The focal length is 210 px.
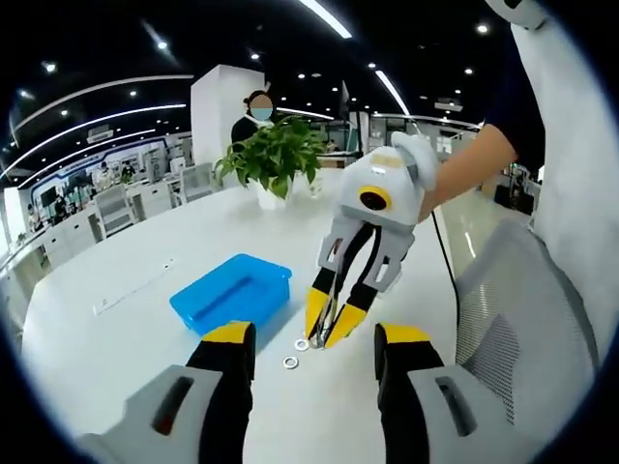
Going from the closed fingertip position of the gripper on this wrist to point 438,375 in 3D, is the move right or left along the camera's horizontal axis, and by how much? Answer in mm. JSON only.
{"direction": "right", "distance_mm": 43}

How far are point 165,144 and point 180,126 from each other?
2.131ft

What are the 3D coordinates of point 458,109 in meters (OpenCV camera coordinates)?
(3.974, -3.362, 3.755)

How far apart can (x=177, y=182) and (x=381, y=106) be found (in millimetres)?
5328

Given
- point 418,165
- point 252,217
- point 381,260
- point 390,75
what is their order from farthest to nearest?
point 390,75 > point 252,217 > point 381,260 > point 418,165

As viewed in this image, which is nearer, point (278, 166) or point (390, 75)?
point (278, 166)

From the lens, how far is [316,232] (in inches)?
22.01

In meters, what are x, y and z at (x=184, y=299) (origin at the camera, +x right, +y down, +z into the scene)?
(-0.199, 0.103, 0.257)

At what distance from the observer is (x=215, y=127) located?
8.660 feet

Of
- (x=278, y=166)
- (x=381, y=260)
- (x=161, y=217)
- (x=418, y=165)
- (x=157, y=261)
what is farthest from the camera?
(x=161, y=217)

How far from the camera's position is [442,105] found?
391.9 cm

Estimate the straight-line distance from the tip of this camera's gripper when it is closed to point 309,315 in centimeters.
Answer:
6.1

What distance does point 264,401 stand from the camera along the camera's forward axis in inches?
6.31

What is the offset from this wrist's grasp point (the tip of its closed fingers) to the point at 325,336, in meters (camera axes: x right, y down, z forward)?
(0.008, 0.041, 0.061)

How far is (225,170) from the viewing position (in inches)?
24.35

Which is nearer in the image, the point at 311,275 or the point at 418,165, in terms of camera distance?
the point at 418,165

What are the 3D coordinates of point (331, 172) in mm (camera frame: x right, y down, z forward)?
(143, -487, 1606)

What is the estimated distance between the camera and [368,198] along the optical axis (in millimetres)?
155

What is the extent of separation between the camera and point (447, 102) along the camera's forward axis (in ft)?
12.429

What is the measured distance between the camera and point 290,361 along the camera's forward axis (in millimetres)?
215

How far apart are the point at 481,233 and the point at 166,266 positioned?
11.236 feet

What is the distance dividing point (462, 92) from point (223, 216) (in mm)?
5476

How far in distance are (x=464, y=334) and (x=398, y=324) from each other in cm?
11.6

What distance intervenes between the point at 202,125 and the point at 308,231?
345.0 cm

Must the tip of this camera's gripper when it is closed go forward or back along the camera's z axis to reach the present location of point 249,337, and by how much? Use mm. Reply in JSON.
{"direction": "back", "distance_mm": 23}

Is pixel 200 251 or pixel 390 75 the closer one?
pixel 200 251

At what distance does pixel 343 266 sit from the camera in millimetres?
193
